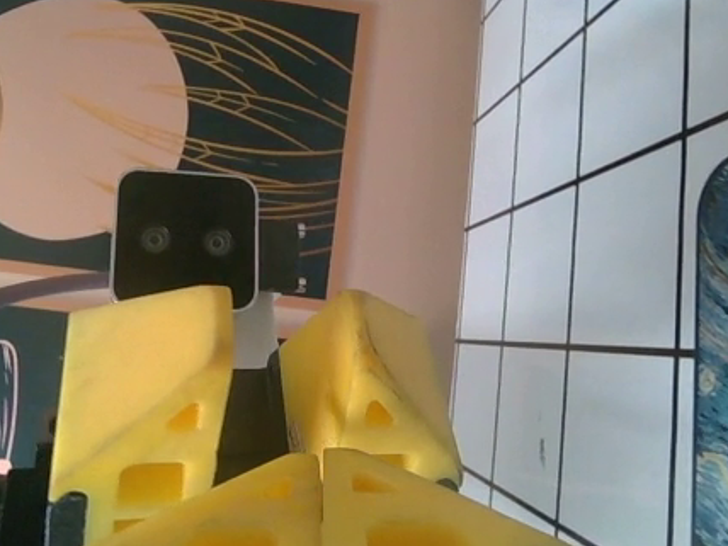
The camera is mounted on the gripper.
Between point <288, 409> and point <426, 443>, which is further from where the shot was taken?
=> point <288, 409>
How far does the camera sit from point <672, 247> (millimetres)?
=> 319
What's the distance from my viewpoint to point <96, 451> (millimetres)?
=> 100
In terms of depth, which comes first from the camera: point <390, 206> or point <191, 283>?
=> point <191, 283>
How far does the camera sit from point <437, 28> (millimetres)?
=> 704
